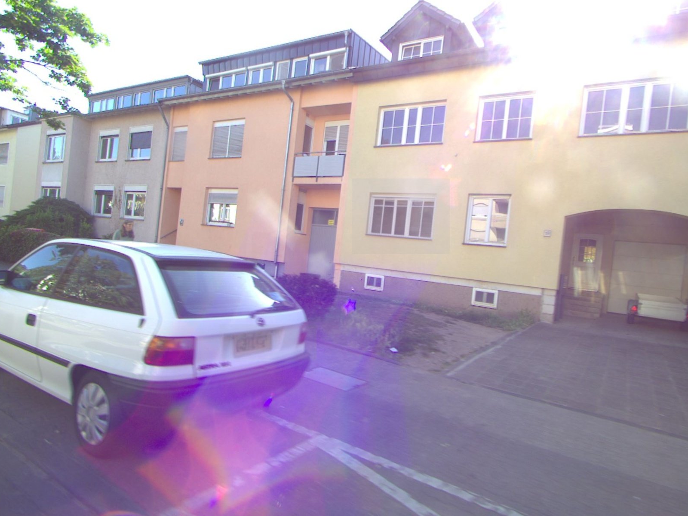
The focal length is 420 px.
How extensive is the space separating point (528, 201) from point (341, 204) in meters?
6.64

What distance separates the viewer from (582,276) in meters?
16.1

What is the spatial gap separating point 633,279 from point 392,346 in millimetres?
13069

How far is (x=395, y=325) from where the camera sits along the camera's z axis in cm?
913

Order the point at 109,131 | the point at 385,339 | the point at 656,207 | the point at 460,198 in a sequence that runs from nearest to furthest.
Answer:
the point at 385,339
the point at 656,207
the point at 460,198
the point at 109,131

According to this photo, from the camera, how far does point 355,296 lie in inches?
564

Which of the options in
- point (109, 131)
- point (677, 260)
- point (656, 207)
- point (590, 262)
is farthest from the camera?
point (109, 131)

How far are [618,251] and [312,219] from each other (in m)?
12.2

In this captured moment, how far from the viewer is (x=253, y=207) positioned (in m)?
18.5

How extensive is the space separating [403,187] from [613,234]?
829cm

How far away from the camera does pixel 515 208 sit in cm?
1231

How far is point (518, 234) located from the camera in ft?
40.1

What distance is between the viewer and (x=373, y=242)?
15013mm

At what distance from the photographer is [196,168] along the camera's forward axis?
20770 millimetres

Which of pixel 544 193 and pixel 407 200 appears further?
pixel 407 200

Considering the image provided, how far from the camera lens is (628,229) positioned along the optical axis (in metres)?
15.2

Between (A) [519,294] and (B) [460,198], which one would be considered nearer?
(A) [519,294]

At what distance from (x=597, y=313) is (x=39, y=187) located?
38.0 m

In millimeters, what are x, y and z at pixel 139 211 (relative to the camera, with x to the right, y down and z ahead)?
(-12167, -2649, 26111)

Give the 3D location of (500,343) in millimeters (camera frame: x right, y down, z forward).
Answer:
(3206, 1678, 8452)

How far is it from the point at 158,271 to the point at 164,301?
0.96 ft

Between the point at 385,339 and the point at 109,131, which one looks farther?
the point at 109,131

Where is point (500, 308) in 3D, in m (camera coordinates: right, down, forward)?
(4.73, 1.45, 12.50)
